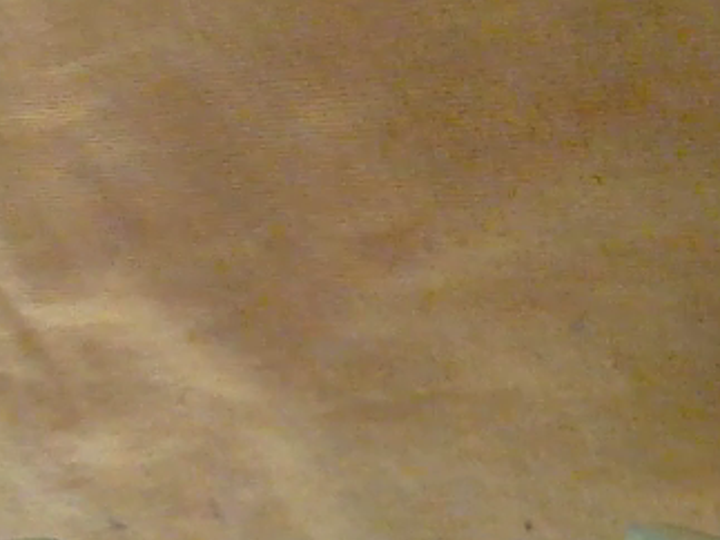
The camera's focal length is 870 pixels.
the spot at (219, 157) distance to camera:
0.11 m
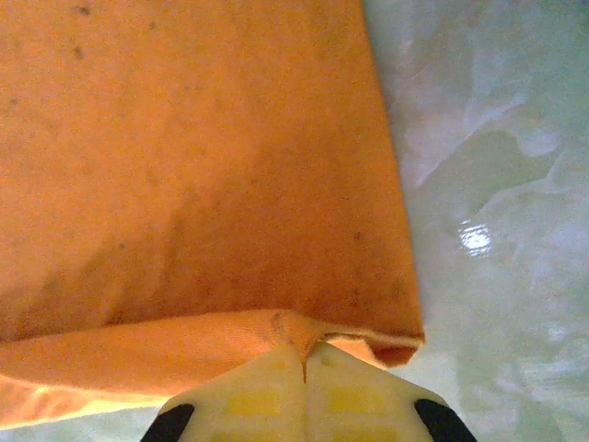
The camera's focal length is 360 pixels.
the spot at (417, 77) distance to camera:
0.12 m
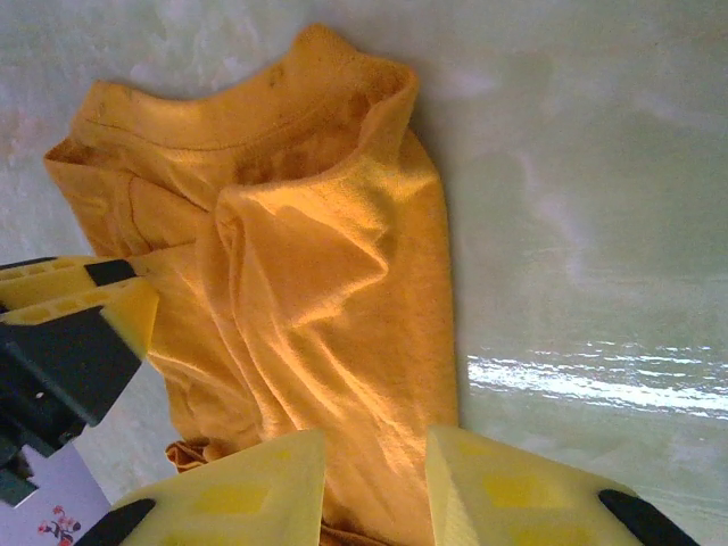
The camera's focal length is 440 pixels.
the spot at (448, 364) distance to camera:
0.16 m
